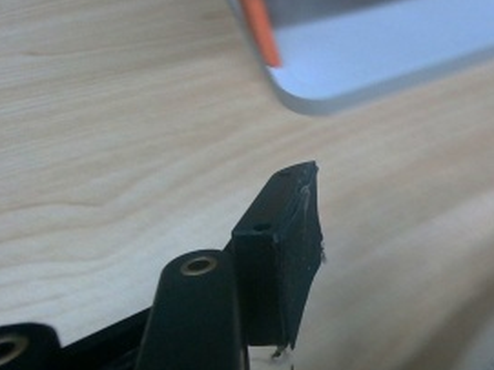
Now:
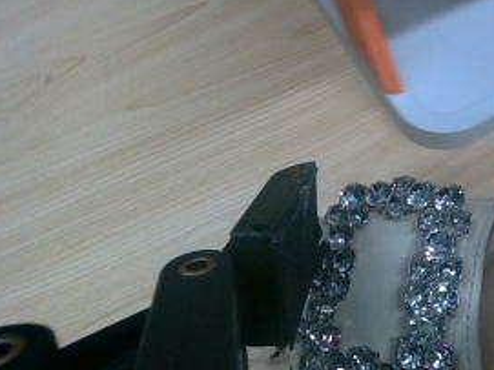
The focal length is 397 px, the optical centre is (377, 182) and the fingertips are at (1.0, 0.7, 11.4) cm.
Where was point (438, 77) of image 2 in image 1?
[313, 60]
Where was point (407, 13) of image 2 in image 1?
[298, 13]
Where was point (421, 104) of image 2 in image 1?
[297, 77]
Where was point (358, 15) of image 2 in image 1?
out of view
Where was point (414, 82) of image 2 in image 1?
[293, 61]
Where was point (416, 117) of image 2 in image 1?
[290, 86]
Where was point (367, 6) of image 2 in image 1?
out of view
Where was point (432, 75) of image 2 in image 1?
[309, 58]
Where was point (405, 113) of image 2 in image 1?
[281, 83]
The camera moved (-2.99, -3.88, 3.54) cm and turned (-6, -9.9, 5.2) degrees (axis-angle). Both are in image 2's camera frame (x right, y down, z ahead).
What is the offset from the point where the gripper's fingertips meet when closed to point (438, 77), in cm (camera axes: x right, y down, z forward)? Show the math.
Match in image 1: (313, 60)
Lens distortion: small
Corrected for the turn = (313, 60) rotated by (6, 9.9, -5.2) degrees = (368, 19)
Shift in x = 368 - 438 = -70 px
Pixels from centre = 368 - 377 = -9 px
Depth = (focal length × move right - pixels from centre × move ahead) / shift = (397 × (-2.99) - (-9) × 3.54) / (-70) = (-1187.03 - (-31.86)) / (-70) = -1155.17 / (-70) = 16.5 cm
Right of the camera = (x - centre x) × depth / focal length = (438 - 377) × 16.5 / 397 = 2.5 cm
Down from the camera = (y - centre y) × depth / focal length = (77 - 182) × 16.5 / 397 = -4.4 cm
Offset = (right, down, depth) - fingertips = (2.5, -4.4, 16.5) - (1.0, 0.7, 11.4) = (1.5, -5.1, 5.1) cm
Would closing now pinch that exact spot? no
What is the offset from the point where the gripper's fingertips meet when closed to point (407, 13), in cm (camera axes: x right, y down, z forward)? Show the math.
Match in image 1: (298, 13)
Lens distortion: small
Corrected for the turn = (298, 13) rotated by (6, 9.9, -5.2) degrees = (348, -29)
Shift in x = 348 - 407 = -59 px
Pixels from centre = 348 - 377 = -29 px
Depth = (focal length × move right - pixels from centre × move ahead) / shift = (397 × (-2.99) - (-29) × 3.54) / (-59) = (-1187.03 - (-102.66)) / (-59) = -1084.37 / (-59) = 18.4 cm
Right of the camera = (x - centre x) × depth / focal length = (407 - 377) × 18.4 / 397 = 1.4 cm
Down from the camera = (y - centre y) × depth / focal length = (13 - 182) × 18.4 / 397 = -7.8 cm
Offset = (right, down, depth) - fingertips = (1.4, -7.8, 18.4) - (1.0, 0.7, 11.4) = (0.4, -8.5, 7.0) cm
Would closing now pinch that exact spot? no
